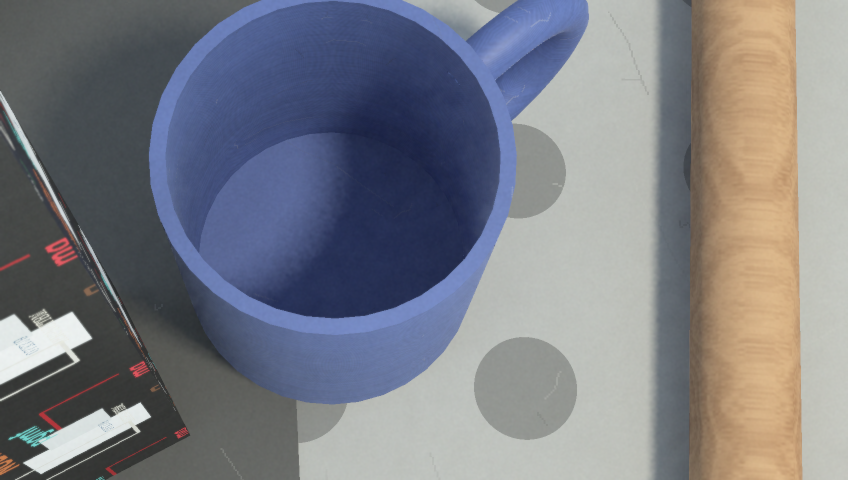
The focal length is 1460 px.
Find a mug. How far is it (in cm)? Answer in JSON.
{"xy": [345, 181], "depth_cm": 34.6}
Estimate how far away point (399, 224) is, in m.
0.34
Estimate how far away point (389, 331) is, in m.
0.27
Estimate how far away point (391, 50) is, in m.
0.29
